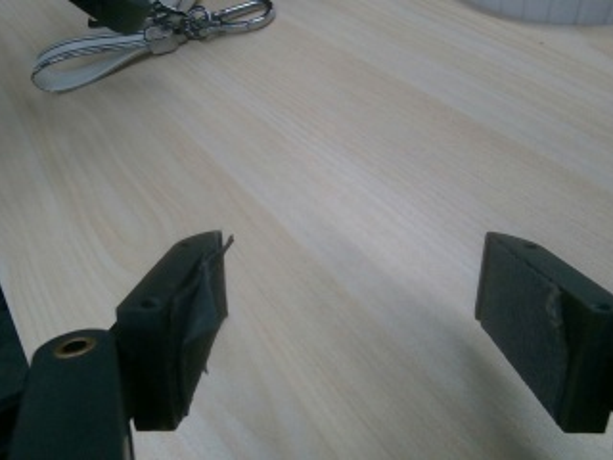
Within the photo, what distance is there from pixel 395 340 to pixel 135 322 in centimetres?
8.9

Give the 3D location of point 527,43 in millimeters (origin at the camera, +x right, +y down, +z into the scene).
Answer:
(92, -78, 170)

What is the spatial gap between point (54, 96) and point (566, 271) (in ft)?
0.945

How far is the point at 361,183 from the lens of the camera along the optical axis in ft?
0.536

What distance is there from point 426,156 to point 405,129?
1.6 centimetres

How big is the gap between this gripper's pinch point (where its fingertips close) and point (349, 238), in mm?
42

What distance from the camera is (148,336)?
0.219 ft

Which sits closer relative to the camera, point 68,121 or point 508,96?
point 508,96

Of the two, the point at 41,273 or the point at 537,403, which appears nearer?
the point at 537,403

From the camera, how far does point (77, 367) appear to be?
61mm

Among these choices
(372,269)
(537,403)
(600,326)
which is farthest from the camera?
(372,269)

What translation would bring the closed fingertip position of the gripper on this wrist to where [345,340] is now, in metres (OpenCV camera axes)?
(0.002, 0.030, 0.025)

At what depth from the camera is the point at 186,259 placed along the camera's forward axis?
8.4cm

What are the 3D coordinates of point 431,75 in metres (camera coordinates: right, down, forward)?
(0.054, -0.066, 0.178)

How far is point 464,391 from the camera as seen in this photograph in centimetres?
12.0

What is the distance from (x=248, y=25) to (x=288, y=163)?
0.100 metres

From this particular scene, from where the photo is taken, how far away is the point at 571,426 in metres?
0.071

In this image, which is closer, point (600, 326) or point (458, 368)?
point (600, 326)

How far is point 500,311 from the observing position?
90 millimetres

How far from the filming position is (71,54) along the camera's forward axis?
0.786 feet

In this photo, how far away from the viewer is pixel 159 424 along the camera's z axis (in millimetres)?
71

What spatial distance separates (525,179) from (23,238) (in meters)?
0.227

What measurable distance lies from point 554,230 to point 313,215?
0.275ft

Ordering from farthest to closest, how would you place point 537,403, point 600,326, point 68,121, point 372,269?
point 68,121, point 372,269, point 537,403, point 600,326

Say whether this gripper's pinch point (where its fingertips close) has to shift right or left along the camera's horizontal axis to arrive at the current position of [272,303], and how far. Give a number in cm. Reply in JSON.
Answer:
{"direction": "left", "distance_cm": 2.3}

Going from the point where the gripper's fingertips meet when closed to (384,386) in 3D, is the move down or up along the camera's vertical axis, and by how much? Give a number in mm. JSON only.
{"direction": "down", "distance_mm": 42}

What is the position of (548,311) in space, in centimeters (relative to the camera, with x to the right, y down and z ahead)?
(4.4, 1.5, 7.4)
